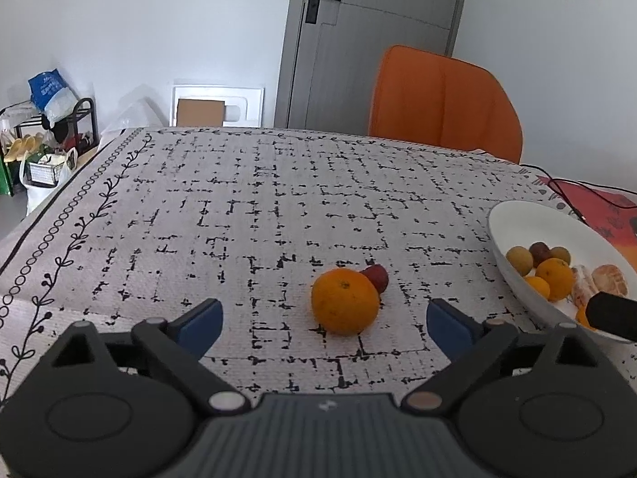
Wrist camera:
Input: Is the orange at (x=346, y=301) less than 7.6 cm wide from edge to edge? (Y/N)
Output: Y.
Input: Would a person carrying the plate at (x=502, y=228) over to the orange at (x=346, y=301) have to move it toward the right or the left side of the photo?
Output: Left.
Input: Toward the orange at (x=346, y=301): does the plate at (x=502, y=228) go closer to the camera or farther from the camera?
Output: Closer.
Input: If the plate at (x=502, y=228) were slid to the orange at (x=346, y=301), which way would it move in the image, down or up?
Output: Down.
